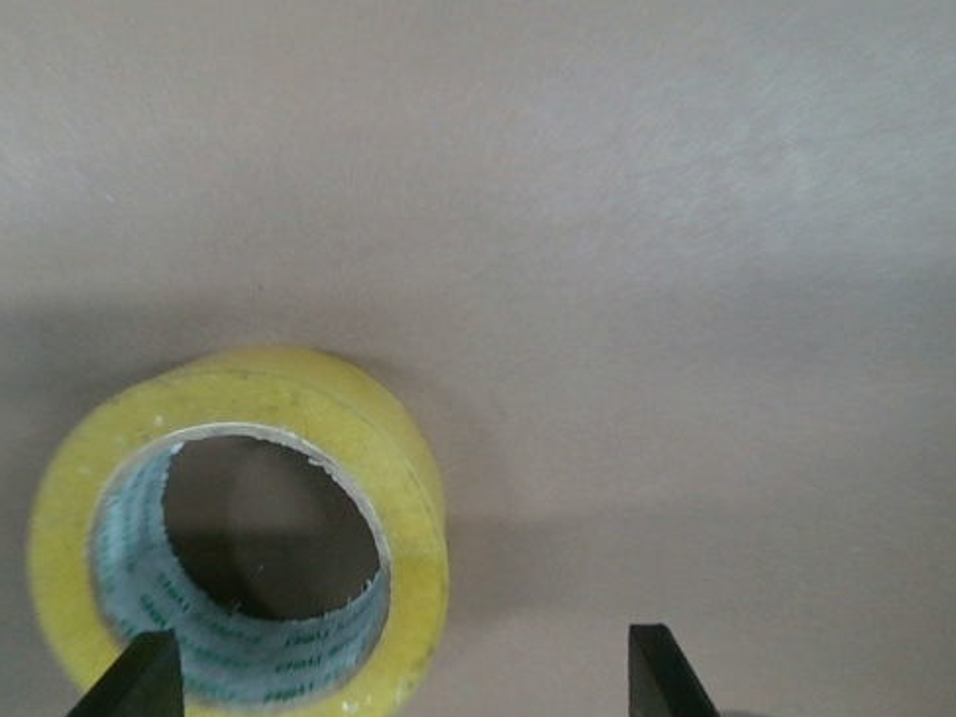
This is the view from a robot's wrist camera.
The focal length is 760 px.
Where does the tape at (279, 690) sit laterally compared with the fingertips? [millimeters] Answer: left by 37 mm
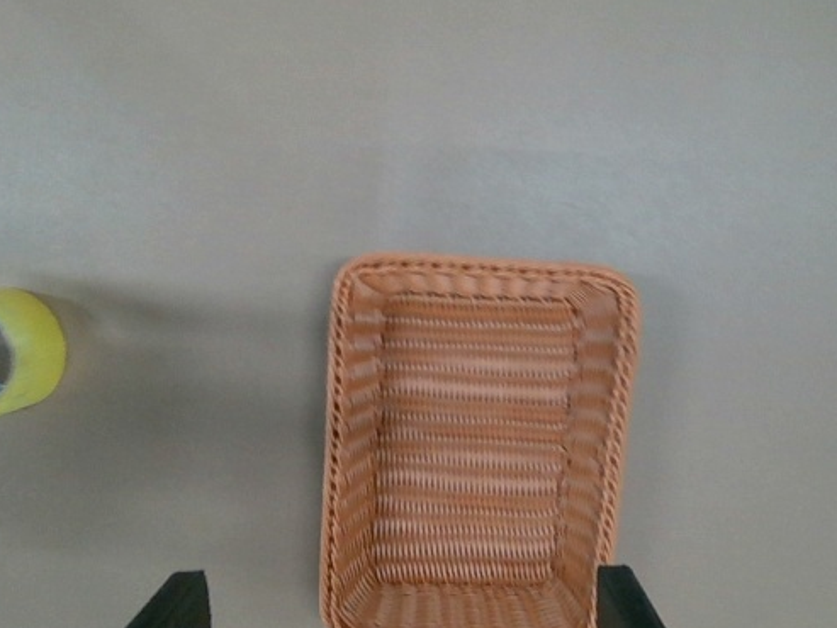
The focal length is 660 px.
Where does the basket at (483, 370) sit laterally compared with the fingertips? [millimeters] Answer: right by 46 mm
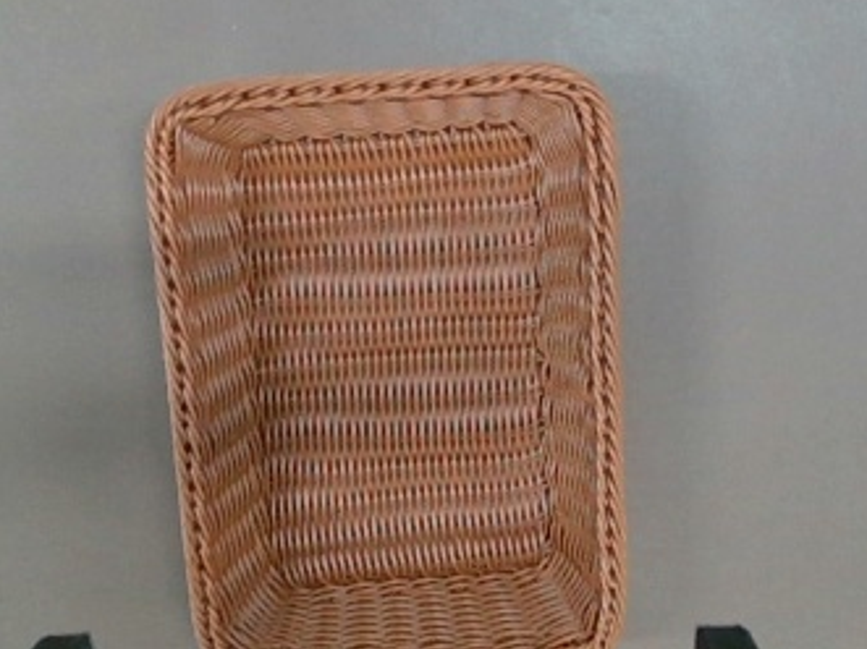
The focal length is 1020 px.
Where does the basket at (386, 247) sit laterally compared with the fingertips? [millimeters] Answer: left by 30 mm
